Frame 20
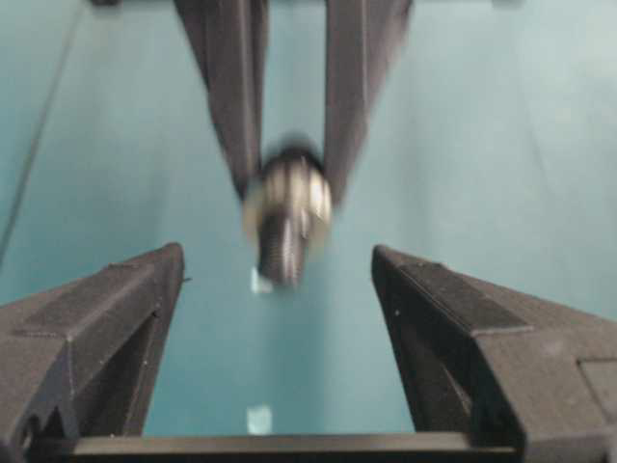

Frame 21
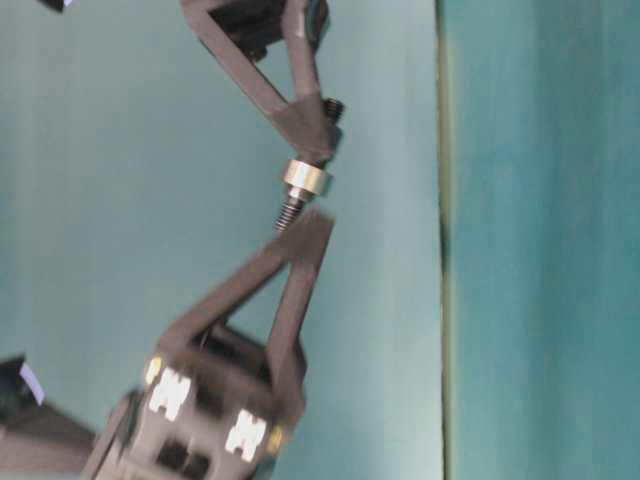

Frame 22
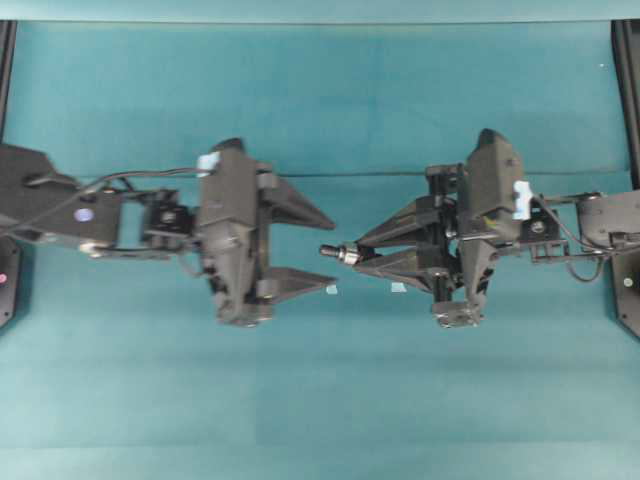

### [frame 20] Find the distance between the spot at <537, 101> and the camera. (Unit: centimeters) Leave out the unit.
37.6

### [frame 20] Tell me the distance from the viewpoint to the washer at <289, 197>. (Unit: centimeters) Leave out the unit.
15.9

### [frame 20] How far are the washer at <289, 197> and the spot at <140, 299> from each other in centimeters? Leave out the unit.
5.0

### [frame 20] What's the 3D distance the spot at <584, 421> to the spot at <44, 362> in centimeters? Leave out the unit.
7.4

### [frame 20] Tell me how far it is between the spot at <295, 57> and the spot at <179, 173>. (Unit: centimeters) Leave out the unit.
11.1

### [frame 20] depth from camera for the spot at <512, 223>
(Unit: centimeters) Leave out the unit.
32.8

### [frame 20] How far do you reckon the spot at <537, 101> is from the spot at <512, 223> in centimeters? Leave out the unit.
9.5

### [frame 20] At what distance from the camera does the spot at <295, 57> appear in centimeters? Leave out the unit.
37.8

